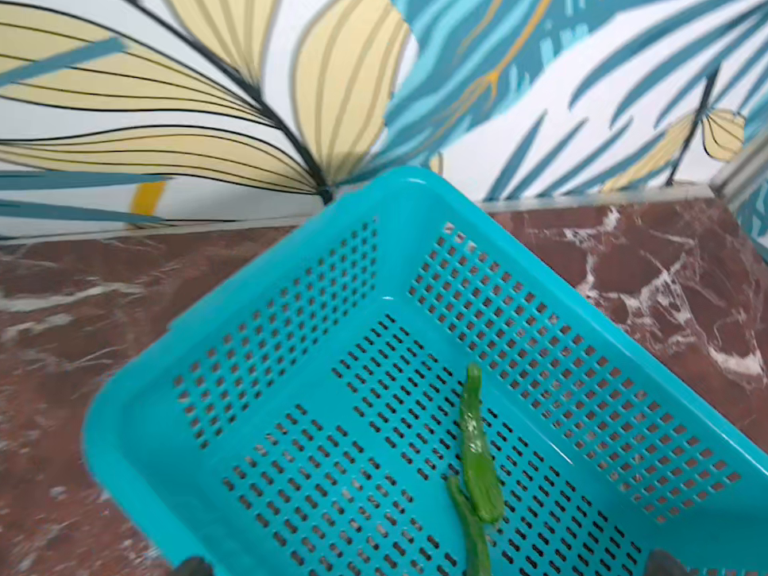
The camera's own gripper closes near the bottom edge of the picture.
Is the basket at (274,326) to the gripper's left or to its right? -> left
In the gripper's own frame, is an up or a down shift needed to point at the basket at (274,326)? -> down
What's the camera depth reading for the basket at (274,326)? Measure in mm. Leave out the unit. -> 330
